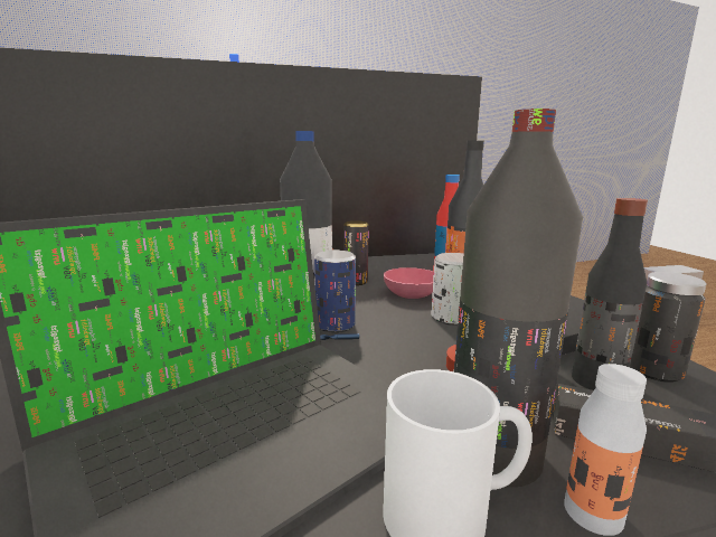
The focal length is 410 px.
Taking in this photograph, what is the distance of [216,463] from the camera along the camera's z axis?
36.6cm

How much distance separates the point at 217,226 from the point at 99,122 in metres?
0.65

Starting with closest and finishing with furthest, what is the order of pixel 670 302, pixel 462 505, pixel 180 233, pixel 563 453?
pixel 462 505 → pixel 563 453 → pixel 180 233 → pixel 670 302

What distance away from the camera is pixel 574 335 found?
598mm

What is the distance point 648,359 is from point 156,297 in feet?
1.97

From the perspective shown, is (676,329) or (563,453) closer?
(563,453)

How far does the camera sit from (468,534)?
290mm

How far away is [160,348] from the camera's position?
45.3 centimetres

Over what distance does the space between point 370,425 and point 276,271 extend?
231 mm

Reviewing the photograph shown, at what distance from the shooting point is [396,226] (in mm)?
1144

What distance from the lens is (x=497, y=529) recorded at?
0.32 m

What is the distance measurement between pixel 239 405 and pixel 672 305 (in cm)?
52.2

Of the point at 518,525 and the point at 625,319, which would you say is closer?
the point at 518,525

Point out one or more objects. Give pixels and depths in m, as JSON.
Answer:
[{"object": "can", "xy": [358, 247], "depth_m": 0.870}, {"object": "bottle", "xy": [606, 451], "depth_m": 0.299}, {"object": "mug", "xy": [444, 462], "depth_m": 0.269}]

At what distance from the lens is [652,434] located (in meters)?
0.39

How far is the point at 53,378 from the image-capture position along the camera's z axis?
392 millimetres

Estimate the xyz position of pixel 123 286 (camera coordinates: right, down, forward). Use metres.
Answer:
(-0.241, 0.019, 0.426)

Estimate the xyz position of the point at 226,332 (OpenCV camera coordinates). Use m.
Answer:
(-0.159, 0.078, 0.501)
